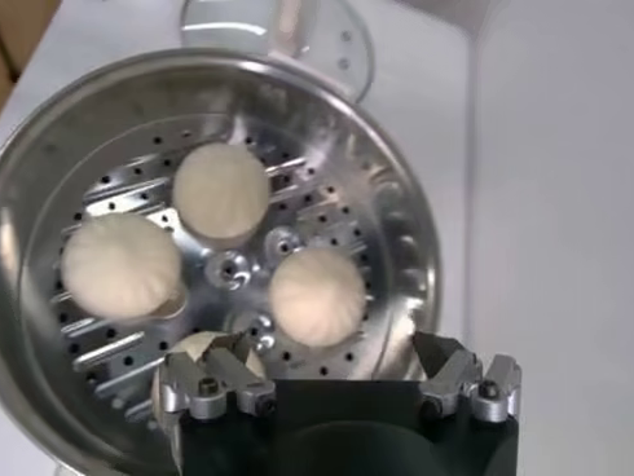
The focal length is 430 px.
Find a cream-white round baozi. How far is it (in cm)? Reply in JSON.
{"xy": [316, 286], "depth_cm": 31.5}
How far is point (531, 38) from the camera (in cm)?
58.6
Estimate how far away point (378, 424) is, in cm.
13.6
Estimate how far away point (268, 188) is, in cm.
34.1
